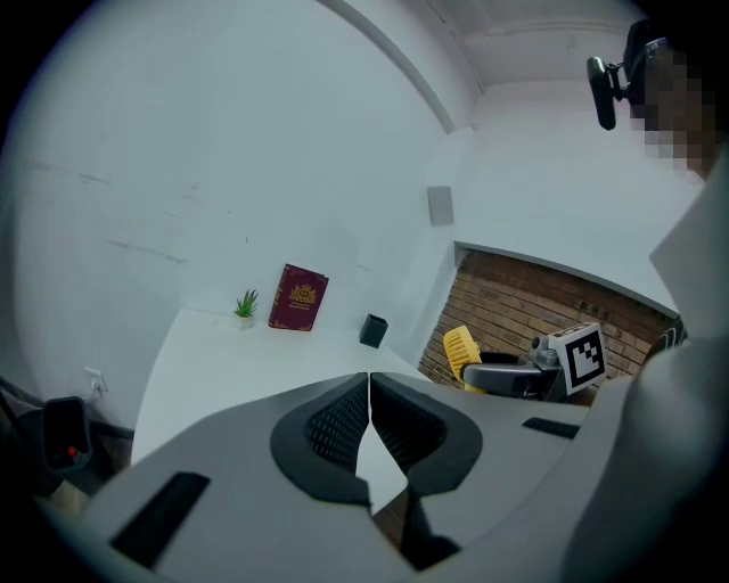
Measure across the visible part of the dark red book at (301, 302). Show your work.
Actual size ≈ 15.6 cm
Edges: (275, 294), (318, 307)
Apparent size = sqrt((318 - 275)^2 + (307 - 294)^2) = 45 px
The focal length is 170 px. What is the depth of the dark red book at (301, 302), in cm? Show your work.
Depth = focal length * actual size / apparent size = 170 * 15.6 / 45 = 58.9 cm
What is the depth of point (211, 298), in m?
0.418
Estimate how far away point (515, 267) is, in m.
0.750
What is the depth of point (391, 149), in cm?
63.1
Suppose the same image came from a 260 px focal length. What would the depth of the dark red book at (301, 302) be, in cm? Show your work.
Depth = focal length * actual size / apparent size = 260 * 15.6 / 45 = 90.1 cm
